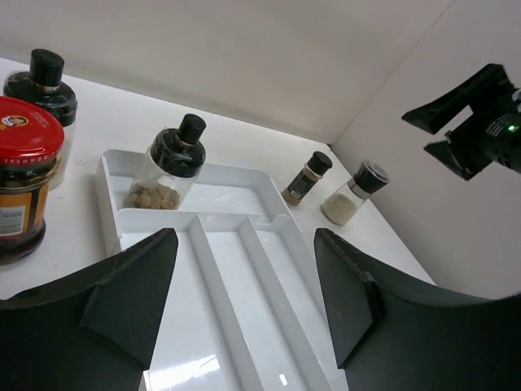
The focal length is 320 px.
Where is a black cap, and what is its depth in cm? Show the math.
Pixel: (45, 69)
Opposite edges: (42, 85), (49, 51)
Span in pixels = √((49 - 42)² + (85 - 51)²) = 35 px
Physical span ≈ 3.1 cm
Depth = focal length × physical span / span in pixels = 320 × 3.1 / 35 = 28.3 cm
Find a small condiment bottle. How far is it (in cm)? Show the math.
Pixel: (369, 178)
Opposite edges: (328, 219), (380, 167)
Span in pixels = √((380 - 328)² + (219 - 167)²) = 74 px
Physical span ≈ 13.8 cm
Depth = focal length × physical span / span in pixels = 320 × 13.8 / 74 = 59.7 cm
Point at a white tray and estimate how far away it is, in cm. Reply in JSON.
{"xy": [225, 299], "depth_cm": 34.2}
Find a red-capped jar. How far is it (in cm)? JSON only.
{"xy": [31, 133], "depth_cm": 21.9}
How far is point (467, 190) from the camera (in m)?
0.71
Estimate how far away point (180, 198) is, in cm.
38.0
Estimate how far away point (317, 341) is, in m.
0.40
